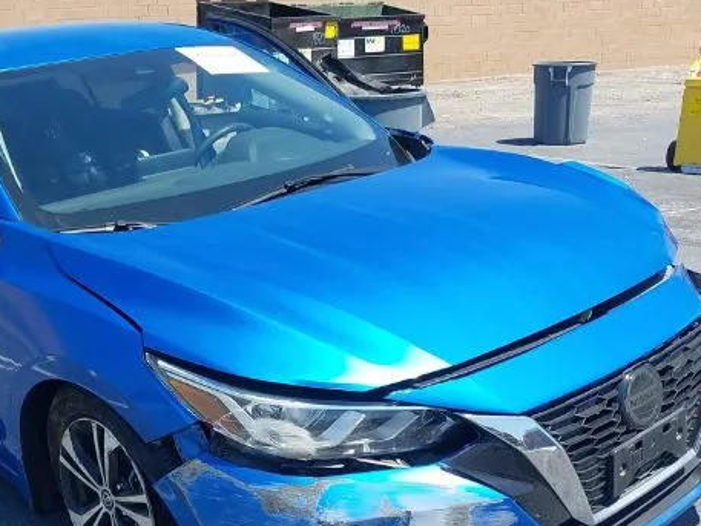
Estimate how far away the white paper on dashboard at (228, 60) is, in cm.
452.3
